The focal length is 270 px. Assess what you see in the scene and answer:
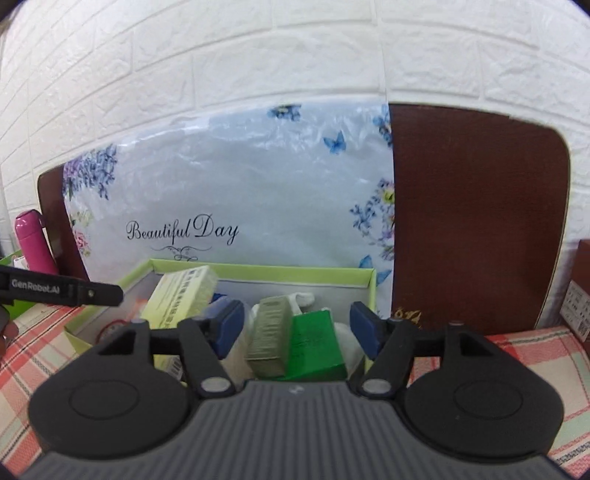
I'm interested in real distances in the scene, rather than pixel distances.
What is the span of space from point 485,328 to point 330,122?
0.284m

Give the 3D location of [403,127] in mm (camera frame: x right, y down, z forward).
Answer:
(94, -96, 211)

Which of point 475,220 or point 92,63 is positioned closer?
point 475,220

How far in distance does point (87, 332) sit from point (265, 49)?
1.132 feet

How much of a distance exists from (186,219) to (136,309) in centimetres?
13.1

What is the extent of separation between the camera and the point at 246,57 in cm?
23.6

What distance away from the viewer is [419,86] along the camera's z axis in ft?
0.695

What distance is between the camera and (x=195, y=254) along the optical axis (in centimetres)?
30.7

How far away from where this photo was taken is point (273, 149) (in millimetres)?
243

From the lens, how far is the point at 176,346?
0.082 metres

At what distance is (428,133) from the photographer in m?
0.207

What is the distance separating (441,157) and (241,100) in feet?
0.666

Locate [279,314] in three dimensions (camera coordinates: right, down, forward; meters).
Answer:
(-0.011, 0.055, 0.195)

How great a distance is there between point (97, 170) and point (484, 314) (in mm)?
523

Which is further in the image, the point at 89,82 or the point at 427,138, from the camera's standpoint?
the point at 89,82

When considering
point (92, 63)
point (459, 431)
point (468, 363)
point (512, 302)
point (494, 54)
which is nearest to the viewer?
point (459, 431)

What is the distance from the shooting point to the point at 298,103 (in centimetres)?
23.0

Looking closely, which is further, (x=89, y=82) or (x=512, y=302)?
(x=89, y=82)

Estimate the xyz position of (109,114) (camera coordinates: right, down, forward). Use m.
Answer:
(-0.264, -0.176, 0.294)

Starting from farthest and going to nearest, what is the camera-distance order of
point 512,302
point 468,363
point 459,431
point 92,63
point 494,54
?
point 92,63 > point 512,302 > point 494,54 > point 468,363 > point 459,431

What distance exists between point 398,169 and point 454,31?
0.545 feet

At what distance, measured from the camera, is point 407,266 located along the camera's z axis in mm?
254

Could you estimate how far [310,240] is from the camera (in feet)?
0.872
